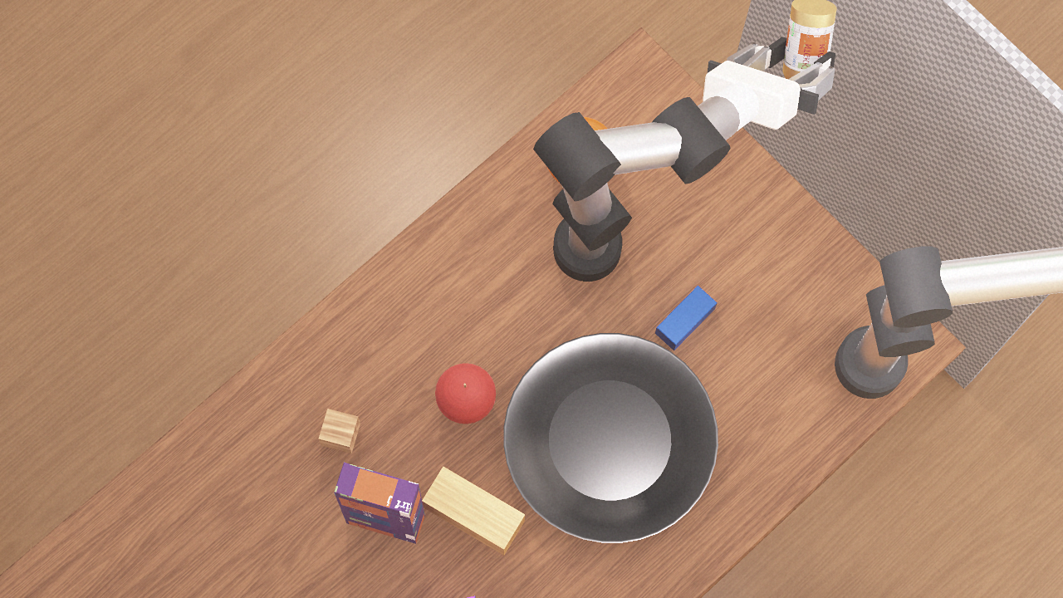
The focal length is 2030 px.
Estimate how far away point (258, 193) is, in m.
3.226
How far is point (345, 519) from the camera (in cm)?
222.5
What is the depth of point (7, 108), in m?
3.262
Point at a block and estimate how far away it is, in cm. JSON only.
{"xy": [686, 318], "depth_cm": 229.7}
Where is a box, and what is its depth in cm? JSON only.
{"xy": [380, 502], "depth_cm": 207.8}
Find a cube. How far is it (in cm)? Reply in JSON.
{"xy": [339, 431], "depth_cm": 224.4}
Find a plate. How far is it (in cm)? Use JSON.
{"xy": [610, 438], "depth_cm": 227.9}
